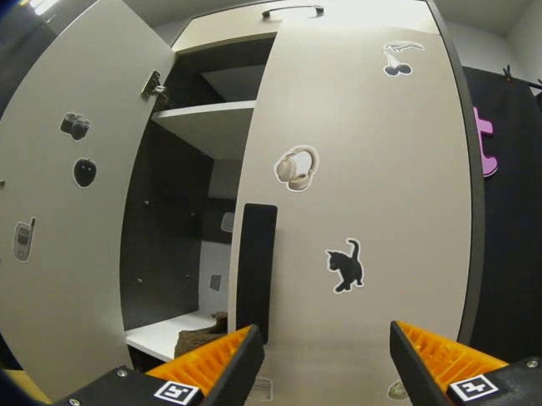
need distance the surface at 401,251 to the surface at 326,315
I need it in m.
~0.106 m.
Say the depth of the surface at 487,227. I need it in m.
~0.558 m.
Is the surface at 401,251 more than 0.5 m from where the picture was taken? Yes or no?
No.
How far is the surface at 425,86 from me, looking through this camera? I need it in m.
~0.263 m.
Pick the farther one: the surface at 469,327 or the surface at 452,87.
The surface at 452,87.
